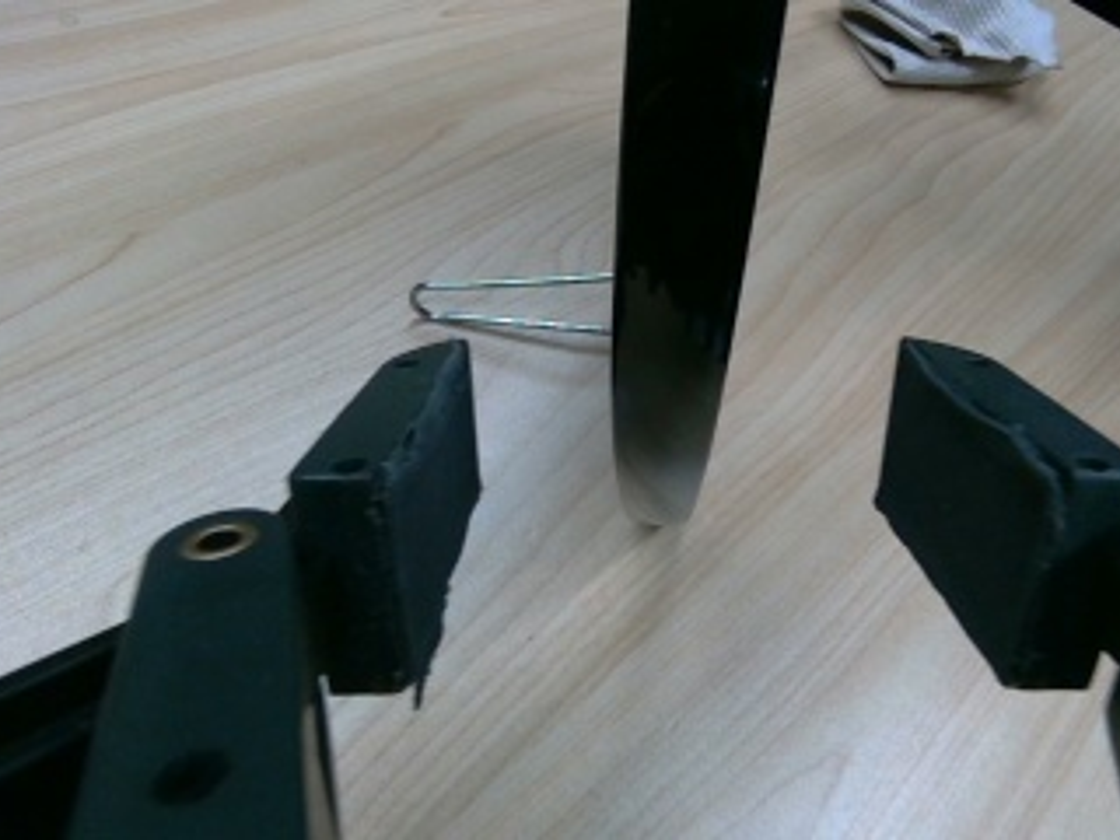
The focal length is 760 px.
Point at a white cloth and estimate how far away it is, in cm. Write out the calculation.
Position in the image: (932, 43)
Endpoints: (859, 43), (1055, 43)
Span in the image = 1055 − 859 = 196 px
Actual span ≈ 9.3 cm
Depth = focal length × actual span / span in the image = 760 × 9.3 / 196 = 36.1 cm
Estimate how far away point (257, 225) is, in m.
0.228
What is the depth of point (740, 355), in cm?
24.0
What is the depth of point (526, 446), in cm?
20.4
